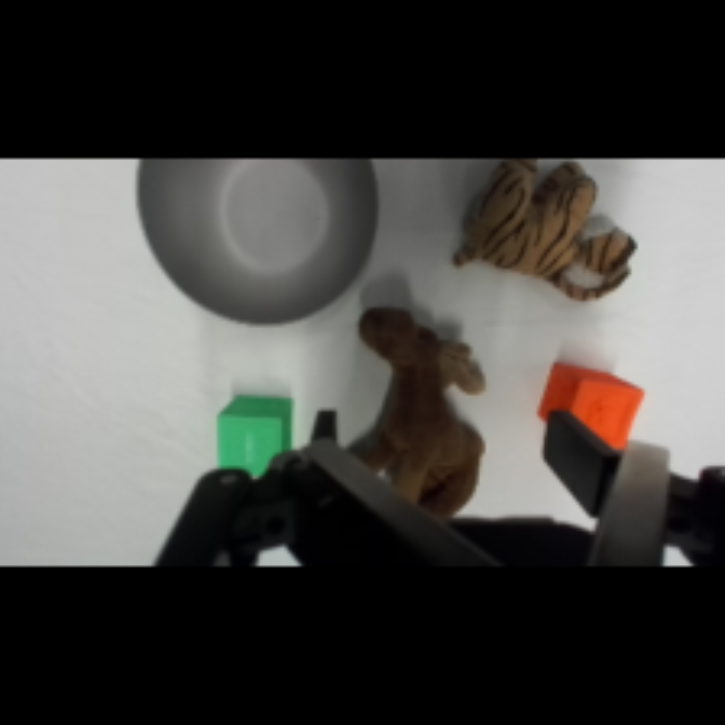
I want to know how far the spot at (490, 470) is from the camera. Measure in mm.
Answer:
I'd estimate 393 millimetres.
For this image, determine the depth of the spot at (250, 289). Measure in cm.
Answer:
It's roughly 32.8 centimetres from the lens.
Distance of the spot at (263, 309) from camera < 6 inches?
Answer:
No
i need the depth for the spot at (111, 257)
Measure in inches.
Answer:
13.6 inches from the camera.
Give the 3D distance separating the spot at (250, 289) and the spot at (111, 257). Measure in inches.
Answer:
Somewhere around 5.2 inches.
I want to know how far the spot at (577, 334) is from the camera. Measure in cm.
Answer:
It's 35.9 centimetres away.
